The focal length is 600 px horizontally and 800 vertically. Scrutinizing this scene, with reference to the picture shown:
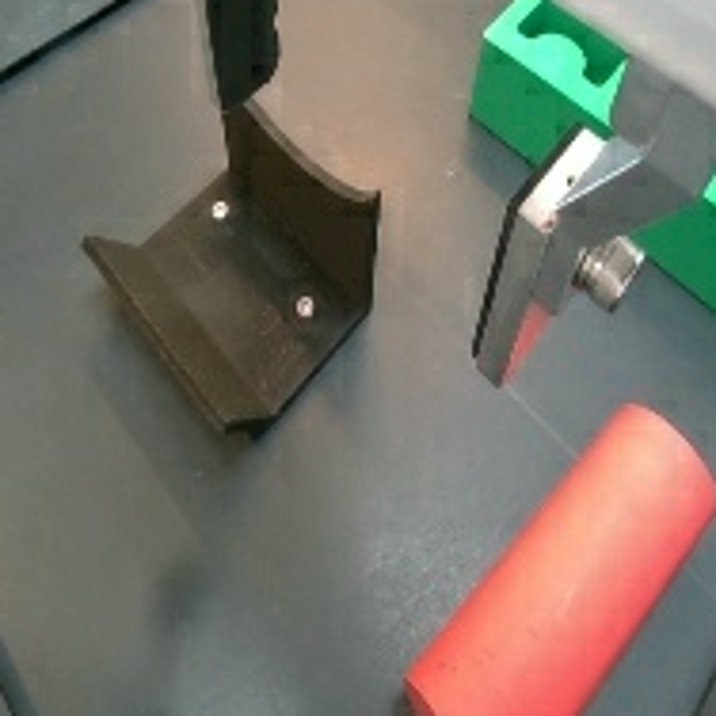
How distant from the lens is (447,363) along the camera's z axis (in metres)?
0.333

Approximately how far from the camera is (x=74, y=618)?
0.273m

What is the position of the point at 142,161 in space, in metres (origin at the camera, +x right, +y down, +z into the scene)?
(-0.143, -0.098, 0.384)

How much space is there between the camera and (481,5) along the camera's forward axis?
0.462 m

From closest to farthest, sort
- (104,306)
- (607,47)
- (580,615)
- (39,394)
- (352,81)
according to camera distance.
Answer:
(580,615) → (39,394) → (104,306) → (607,47) → (352,81)

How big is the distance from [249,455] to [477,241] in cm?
17.0

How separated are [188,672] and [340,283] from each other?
0.168 m

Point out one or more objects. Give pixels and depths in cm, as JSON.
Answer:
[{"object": "green board", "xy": [546, 78], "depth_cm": 35.6}, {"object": "fixture", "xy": [241, 291], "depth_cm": 33.9}]

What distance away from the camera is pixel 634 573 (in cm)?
25.9

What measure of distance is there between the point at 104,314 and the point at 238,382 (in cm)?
9.3

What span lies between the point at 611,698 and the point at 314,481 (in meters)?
0.152

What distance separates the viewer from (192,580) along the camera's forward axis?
0.282 metres

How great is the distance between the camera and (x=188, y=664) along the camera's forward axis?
0.268 metres

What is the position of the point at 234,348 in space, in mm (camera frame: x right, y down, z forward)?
(-68, -4, 324)

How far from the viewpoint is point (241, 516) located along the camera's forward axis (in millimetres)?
295

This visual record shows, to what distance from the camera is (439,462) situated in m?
0.311

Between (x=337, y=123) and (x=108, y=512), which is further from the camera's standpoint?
(x=337, y=123)

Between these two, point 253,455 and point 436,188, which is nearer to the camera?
point 253,455
